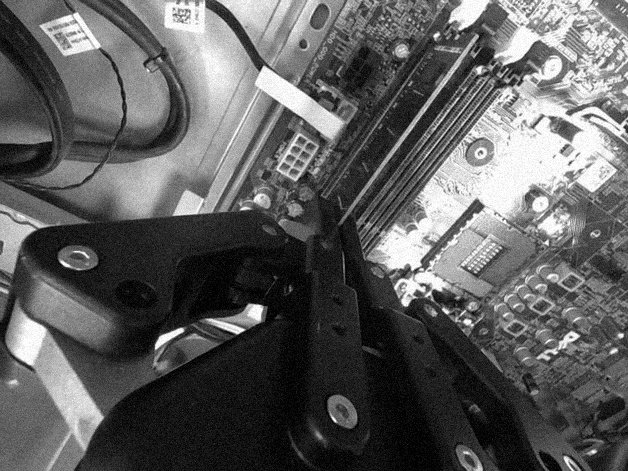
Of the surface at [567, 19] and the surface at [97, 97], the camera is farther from the surface at [97, 97].
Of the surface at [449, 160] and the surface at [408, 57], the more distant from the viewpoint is the surface at [449, 160].
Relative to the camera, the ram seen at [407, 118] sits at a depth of 14.6cm.
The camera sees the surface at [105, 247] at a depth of 7.4cm.
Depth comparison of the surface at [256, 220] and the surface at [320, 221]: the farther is the surface at [320, 221].
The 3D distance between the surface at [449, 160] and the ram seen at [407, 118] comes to 3.3cm.
